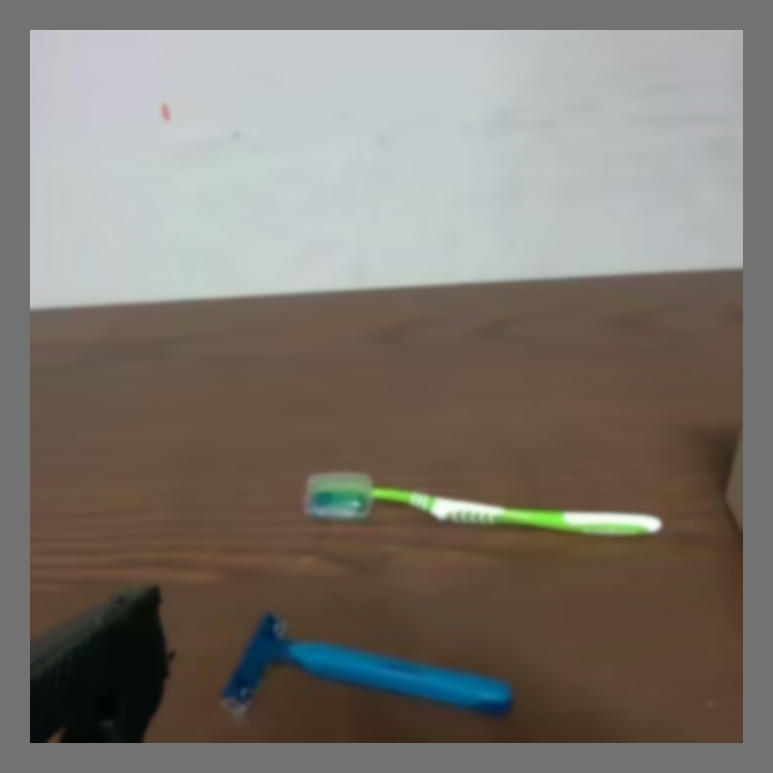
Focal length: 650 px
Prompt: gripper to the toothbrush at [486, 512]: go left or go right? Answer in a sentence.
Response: Aligning the TCP with the toothbrush at [486, 512] requires a shift to the right.

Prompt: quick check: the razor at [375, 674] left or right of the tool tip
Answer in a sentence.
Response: To bring the tool in line with the razor at [375, 674], nudge it left.

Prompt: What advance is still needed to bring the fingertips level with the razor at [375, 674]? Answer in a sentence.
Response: In the pointing direction, the distance still to close between the jaws and the razor at [375, 674] is 11.1 centimetres.

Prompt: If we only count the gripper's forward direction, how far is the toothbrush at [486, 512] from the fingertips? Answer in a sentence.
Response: In the gripper's forward direction, the gap from the tips to the toothbrush at [486, 512] measures 21.0 centimetres.

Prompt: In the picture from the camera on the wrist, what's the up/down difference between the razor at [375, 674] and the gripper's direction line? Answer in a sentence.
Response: The vertical component of the razor at [375, 674]'s offset from the gripper axis, in the wrist image, is 14.6 centimetres down.

